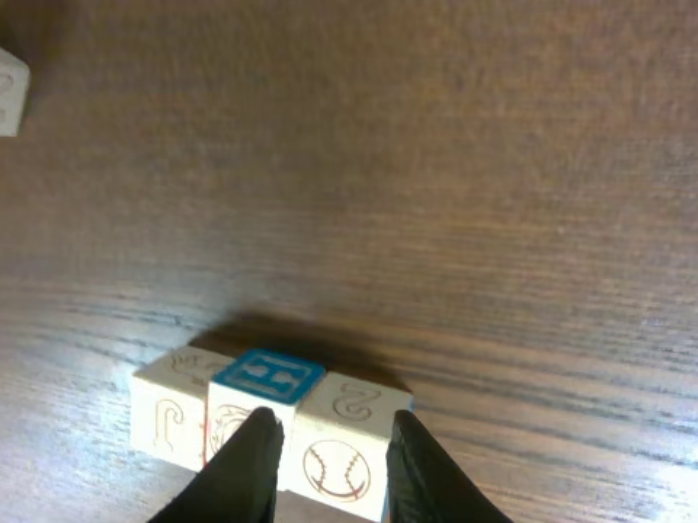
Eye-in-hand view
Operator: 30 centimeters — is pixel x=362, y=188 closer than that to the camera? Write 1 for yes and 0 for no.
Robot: 1
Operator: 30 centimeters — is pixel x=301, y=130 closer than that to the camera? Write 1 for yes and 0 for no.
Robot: 1
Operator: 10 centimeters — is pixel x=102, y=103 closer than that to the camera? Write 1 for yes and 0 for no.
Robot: 0
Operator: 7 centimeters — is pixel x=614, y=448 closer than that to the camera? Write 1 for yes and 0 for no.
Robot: 0
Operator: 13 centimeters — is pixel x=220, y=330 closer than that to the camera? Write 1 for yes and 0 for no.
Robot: 0
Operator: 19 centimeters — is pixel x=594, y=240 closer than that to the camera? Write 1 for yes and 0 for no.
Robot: 1
